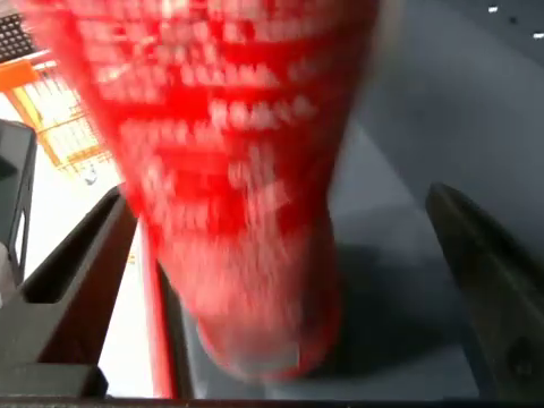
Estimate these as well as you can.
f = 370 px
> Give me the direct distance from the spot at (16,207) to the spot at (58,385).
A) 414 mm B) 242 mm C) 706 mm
A
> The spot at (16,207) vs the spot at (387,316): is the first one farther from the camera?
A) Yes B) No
A
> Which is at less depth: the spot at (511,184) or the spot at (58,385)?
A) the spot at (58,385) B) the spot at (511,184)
A
